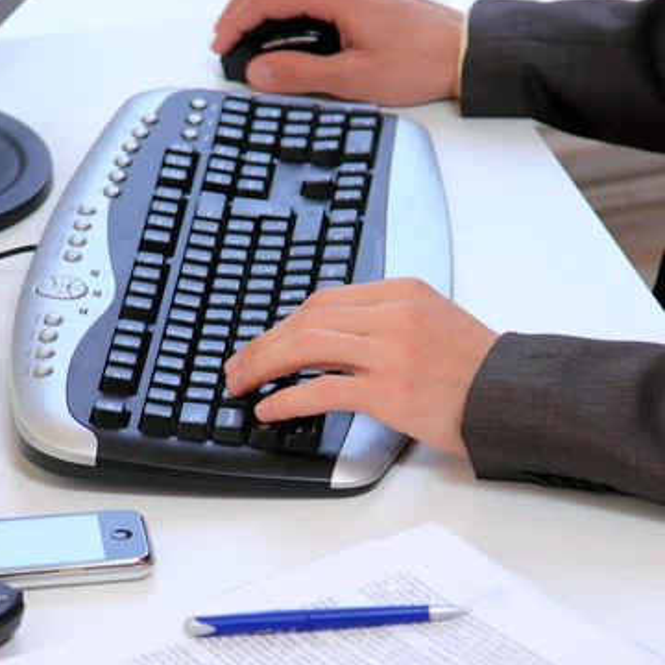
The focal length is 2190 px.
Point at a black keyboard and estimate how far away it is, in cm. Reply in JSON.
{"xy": [213, 287], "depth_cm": 130.1}
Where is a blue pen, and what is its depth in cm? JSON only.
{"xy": [314, 619], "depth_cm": 105.8}
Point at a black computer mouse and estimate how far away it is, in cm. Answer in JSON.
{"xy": [281, 41], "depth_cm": 163.8}
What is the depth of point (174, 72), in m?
1.682
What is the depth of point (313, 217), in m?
1.379
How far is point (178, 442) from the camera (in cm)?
119.8
